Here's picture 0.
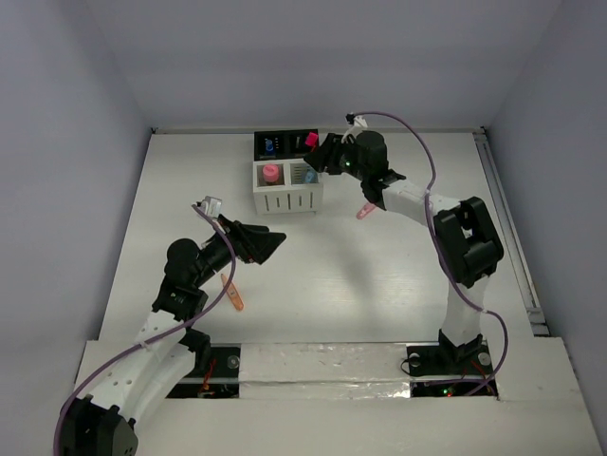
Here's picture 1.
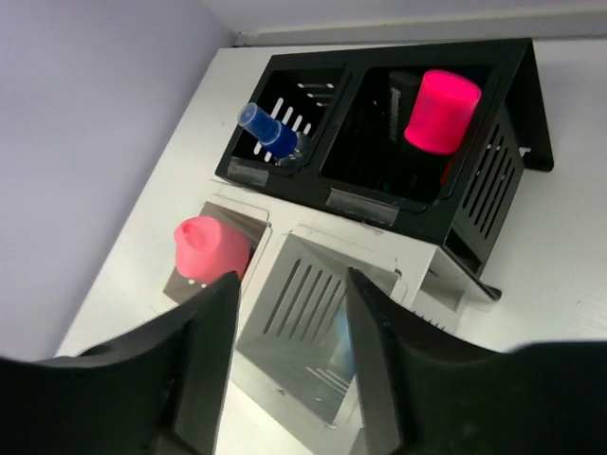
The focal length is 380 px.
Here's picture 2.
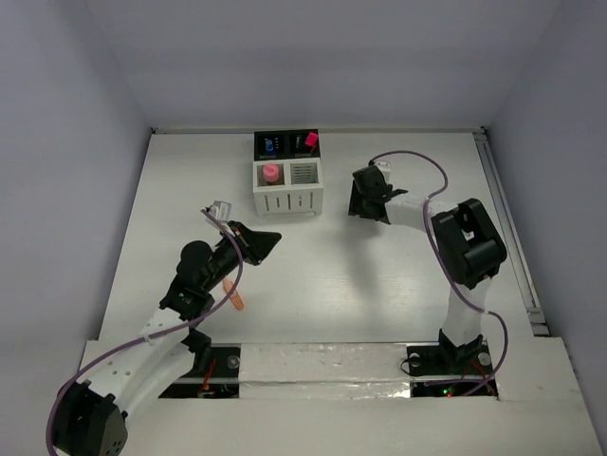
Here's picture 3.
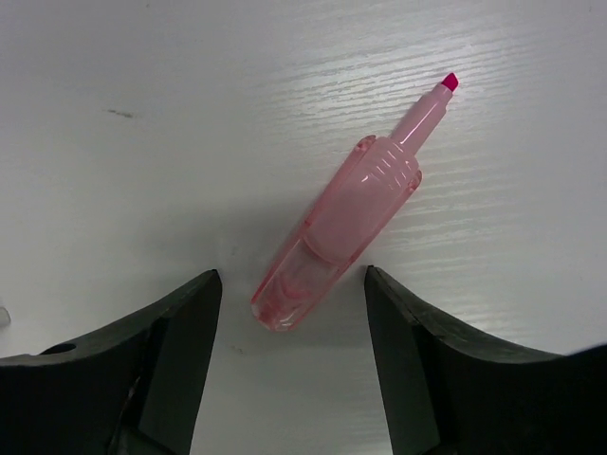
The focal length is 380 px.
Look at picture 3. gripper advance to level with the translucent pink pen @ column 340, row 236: 0.006 metres.
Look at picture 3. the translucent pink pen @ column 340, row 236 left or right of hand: Right.
